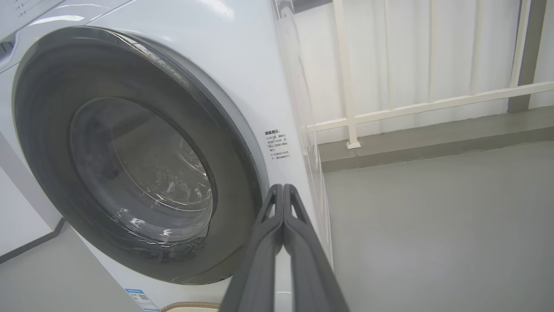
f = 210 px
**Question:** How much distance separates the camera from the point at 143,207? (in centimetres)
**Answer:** around 46.5 cm

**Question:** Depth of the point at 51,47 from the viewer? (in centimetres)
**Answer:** around 26.3 cm

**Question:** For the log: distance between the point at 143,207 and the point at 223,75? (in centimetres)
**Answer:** around 36.8 cm

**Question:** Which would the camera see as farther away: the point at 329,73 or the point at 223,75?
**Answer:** the point at 329,73

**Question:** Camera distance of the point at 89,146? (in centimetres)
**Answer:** around 39.3 cm

